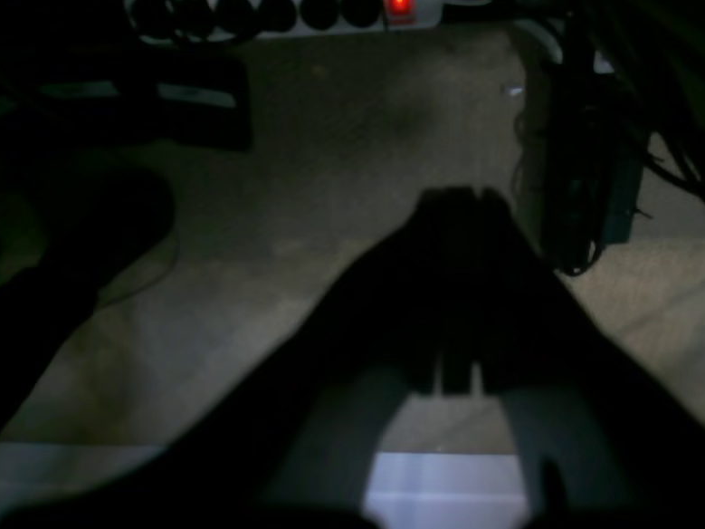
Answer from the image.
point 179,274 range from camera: 87.8 cm
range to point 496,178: 64.4 cm
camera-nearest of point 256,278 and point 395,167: point 395,167
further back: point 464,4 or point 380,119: point 380,119
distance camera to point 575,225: 59.4 cm
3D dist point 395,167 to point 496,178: 13.9 cm
